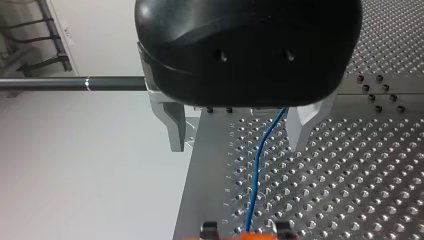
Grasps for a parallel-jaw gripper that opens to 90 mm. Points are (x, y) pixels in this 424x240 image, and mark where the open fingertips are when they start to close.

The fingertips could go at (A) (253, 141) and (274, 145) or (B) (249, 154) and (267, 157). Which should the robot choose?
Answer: B

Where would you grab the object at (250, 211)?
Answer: [[244, 175], [268, 178]]

